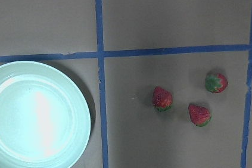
The strawberry seen at (199, 114): how wide? Report lengths in mm. Tell me briefly. Answer: Close to 33 millimetres.
What depth would a depth sensor at the camera report for the strawberry seen at (199, 114)? Report lengths in mm. Answer in a sentence. Answer: The camera is 437 millimetres from the strawberry seen at (199, 114).
